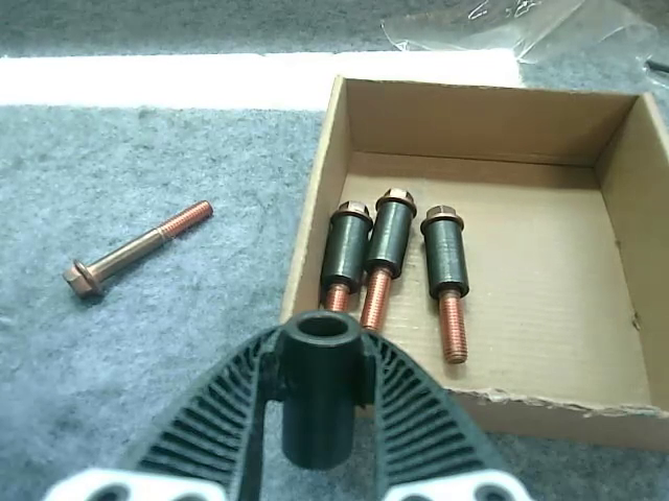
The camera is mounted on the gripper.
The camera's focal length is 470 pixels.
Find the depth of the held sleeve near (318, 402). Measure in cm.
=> Depth: 11.4 cm.
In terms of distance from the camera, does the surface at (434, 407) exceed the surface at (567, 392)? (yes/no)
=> No.
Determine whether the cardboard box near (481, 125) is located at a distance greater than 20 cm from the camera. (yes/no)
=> Yes.
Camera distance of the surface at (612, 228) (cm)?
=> It's 23.9 cm away.
